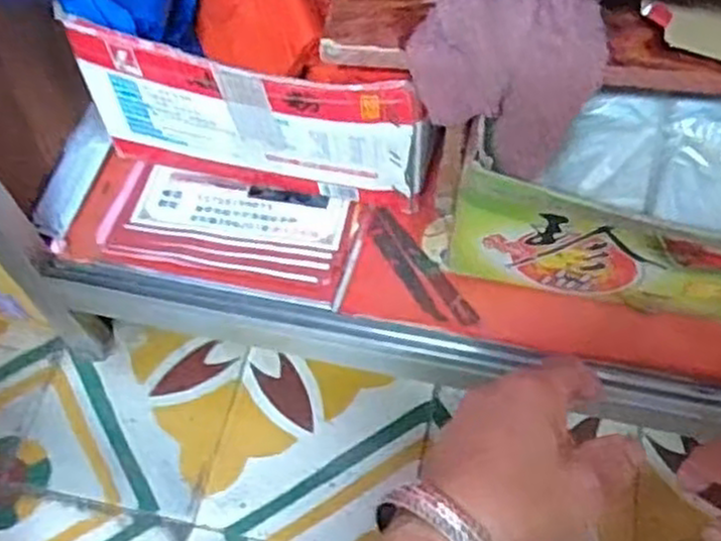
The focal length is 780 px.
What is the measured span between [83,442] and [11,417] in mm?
91

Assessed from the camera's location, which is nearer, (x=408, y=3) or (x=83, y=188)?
(x=408, y=3)

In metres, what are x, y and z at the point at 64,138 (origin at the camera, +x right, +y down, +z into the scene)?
(-0.288, -0.128, 0.757)

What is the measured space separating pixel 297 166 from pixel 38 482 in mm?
411

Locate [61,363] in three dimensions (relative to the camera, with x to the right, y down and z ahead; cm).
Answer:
(-32.4, 10.1, 84.3)

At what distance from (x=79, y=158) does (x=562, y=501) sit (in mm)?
630

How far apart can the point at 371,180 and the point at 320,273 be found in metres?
0.10

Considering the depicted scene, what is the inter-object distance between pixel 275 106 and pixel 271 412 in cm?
32.7

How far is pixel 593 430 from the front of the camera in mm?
744

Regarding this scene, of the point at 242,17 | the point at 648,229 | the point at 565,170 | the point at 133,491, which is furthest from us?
the point at 133,491

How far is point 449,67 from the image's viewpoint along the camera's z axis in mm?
549

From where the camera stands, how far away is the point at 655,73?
1.741ft

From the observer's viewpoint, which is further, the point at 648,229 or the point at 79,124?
the point at 79,124

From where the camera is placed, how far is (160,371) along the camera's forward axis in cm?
83.3

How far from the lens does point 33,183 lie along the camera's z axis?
28.39 inches

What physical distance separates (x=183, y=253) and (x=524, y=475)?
19.77 inches

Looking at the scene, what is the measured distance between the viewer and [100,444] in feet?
2.59

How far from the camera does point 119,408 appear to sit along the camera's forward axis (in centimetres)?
81.1

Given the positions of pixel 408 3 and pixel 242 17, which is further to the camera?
pixel 242 17

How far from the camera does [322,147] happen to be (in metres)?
0.67

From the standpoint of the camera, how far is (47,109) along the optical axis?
72.6cm

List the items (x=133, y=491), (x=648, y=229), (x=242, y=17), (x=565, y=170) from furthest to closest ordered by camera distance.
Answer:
(x=133, y=491) → (x=242, y=17) → (x=565, y=170) → (x=648, y=229)

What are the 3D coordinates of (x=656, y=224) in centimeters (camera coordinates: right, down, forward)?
(20.6, -3.2, 54.3)
